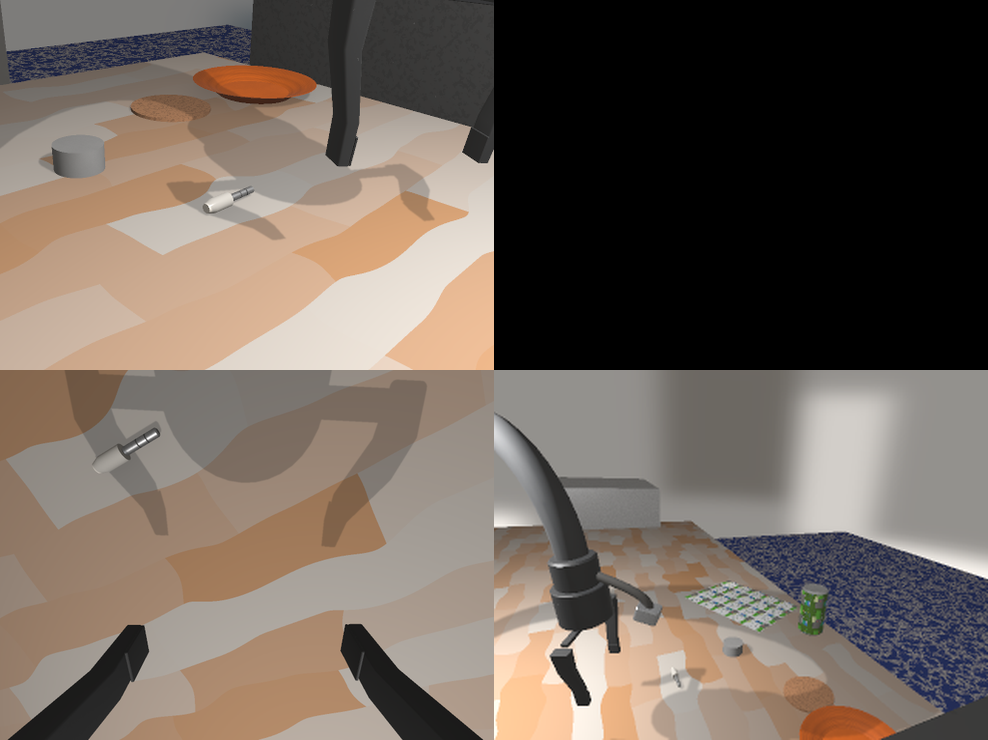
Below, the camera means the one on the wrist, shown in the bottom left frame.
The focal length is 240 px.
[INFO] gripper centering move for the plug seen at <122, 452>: Left by 8.8 centimetres, up by 9.7 centimetres
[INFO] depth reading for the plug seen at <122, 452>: 17.2 centimetres
